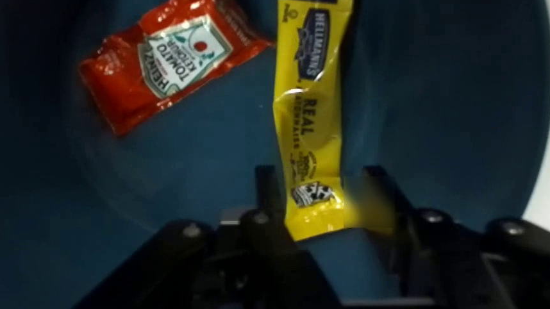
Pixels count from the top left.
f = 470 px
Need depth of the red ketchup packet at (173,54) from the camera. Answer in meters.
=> About 0.169 meters.
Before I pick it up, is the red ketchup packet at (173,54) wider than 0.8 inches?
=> Yes.
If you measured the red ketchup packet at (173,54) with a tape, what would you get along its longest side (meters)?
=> About 0.061 meters.
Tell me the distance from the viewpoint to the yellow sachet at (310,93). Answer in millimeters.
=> About 179 millimeters.
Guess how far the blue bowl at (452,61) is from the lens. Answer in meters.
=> About 0.160 meters.
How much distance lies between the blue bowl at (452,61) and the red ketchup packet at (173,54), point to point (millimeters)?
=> About 97 millimeters.
